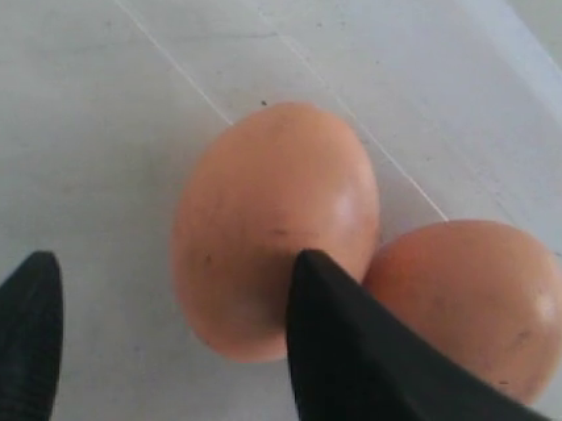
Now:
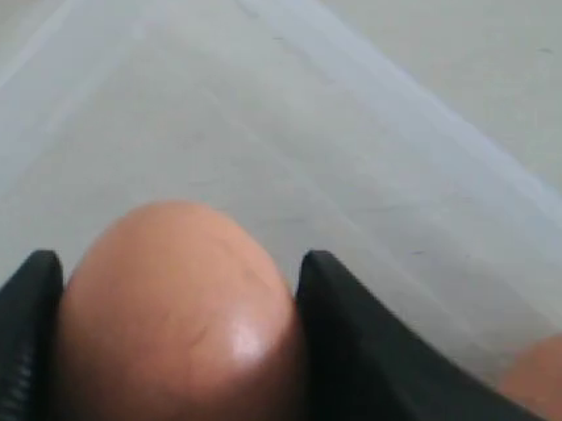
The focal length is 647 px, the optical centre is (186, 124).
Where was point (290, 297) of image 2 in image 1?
moved
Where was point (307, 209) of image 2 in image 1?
[98, 33]
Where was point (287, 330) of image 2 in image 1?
moved
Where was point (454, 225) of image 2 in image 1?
[315, 64]
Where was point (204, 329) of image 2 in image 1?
moved
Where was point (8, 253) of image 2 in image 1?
out of view
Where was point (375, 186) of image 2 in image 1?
out of view
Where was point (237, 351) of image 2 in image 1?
moved
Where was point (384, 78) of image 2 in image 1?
out of view
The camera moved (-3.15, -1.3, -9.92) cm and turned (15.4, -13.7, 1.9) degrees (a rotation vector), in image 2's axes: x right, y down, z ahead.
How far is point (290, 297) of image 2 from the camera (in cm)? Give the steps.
Same point in image 1: it moved, so can't triangulate
Depth by eye ~ 10.6 cm
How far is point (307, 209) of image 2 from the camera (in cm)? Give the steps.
Same point in image 1: (98, 33)
Lens distortion: small
Without the rotation = (98, 33) rotated by (-15.4, 13.7, -1.9) degrees = (254, 209)
Parallax in x = 254 - 307 = -53 px
Pixels from centre = 254 - 186 = 68 px
Depth = (focal length * move right - pixels from centre * move ahead) / parallax = (647 * (-3.15) - 68 * (-9.92)) / (-53) = (-2038.05 - (-674.56)) / (-53) = -1363.49 / (-53) = 25.7 cm
